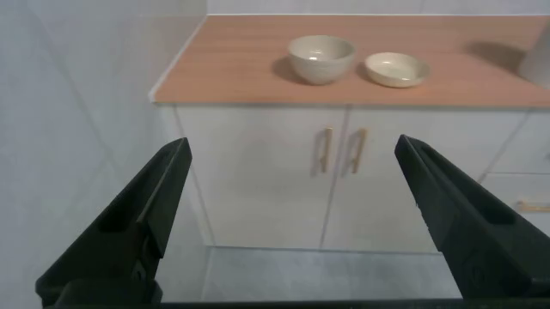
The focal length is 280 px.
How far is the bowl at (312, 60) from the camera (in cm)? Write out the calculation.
Real span: about 12.4 cm
Endpoints: (290, 60), (352, 60)
Apparent span = 352 - 290 = 62 px
Distance from the camera = focal length * real span / apparent span = 280 * 12.4 / 62 = 56.0 cm
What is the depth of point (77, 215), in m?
0.394
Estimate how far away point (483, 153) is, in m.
0.682
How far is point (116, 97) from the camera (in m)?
0.468
